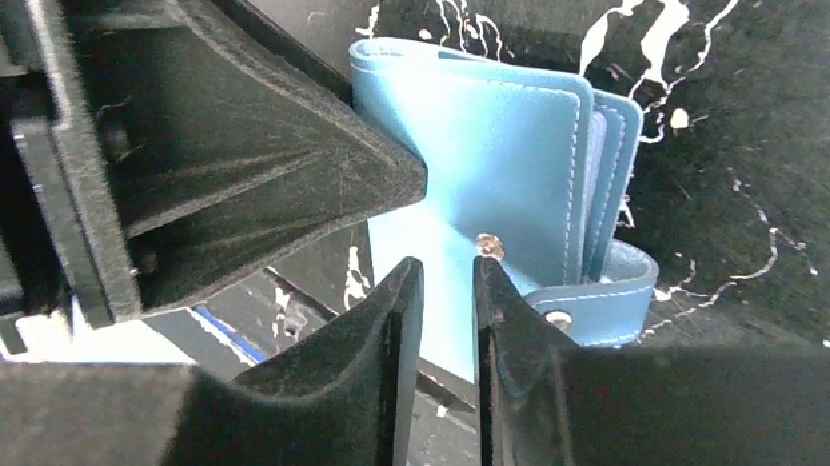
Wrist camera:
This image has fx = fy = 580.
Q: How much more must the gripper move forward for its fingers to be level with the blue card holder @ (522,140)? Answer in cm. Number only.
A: 1.7
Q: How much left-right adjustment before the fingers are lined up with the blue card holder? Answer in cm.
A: 1.9 right
